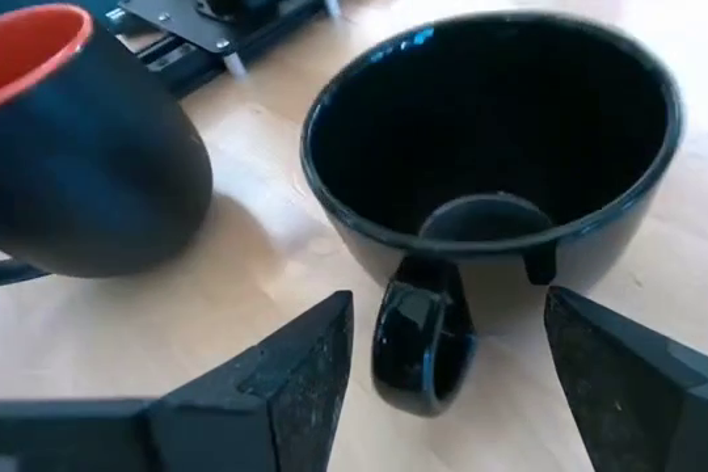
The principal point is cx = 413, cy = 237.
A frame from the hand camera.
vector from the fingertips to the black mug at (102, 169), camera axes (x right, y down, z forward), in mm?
(-138, -46, 66)
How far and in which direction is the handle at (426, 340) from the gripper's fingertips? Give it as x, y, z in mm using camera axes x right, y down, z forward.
(-7, 8, -1)
